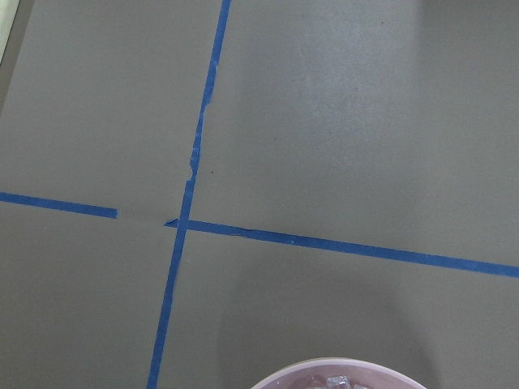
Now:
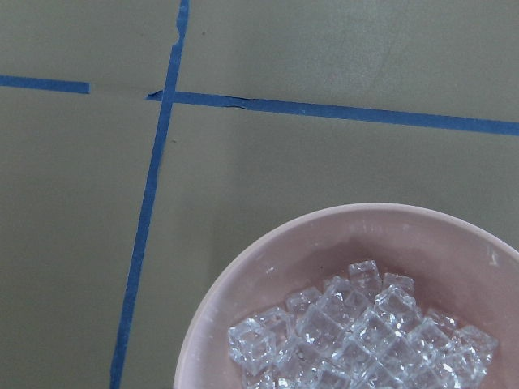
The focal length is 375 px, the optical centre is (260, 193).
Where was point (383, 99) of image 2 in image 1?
[356, 234]
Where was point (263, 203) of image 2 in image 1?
[259, 318]
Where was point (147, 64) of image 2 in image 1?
[165, 195]
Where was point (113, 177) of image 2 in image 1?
[137, 291]
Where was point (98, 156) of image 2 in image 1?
[124, 273]
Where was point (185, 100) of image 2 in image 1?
[196, 227]
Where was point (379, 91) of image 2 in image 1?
[353, 227]
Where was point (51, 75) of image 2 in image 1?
[84, 201]
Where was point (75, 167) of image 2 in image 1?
[104, 281]
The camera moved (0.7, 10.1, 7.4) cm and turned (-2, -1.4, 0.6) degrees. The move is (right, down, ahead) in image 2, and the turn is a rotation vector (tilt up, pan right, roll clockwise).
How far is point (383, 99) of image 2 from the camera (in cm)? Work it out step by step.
In image 1: (356, 234)
Lens distortion: small
With the camera's turn undone = (356, 234) rotated by (2, 1.4, -0.6) degrees = (366, 220)
Shift in y = 220 - 99 = 121 px
Pixels from centre = 220 - 193 = 27 px
Depth = (focal length * move down - pixels from centre * move ahead) / shift = (375 * 10.1 - 27 * 7.4) / 121 = (3787.5 - 199.8) / 121 = 3587.7 / 121 = 29.7 cm
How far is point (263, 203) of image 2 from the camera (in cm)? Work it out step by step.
In image 1: (259, 318)
Lens distortion: small
With the camera's turn undone = (259, 318) rotated by (2, 1.4, -0.6) degrees = (269, 304)
Shift in y = 304 - 203 = 101 px
Pixels from centre = 304 - 193 = 111 px
Depth = (focal length * move down - pixels from centre * move ahead) / shift = (375 * 10.1 - 111 * 7.4) / 101 = (3787.5 - 821.4) / 101 = 2966.1 / 101 = 29.4 cm
